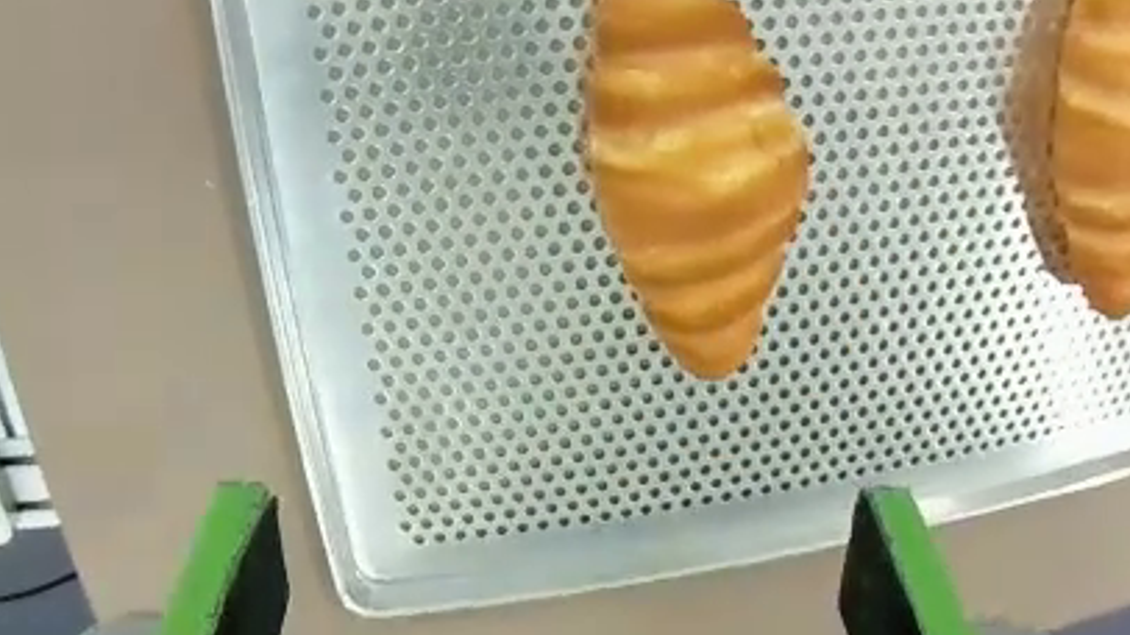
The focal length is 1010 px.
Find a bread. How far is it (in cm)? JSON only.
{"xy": [694, 135], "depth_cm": 29.3}
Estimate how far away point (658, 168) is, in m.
0.296
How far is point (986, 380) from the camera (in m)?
0.384
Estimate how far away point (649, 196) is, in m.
0.301
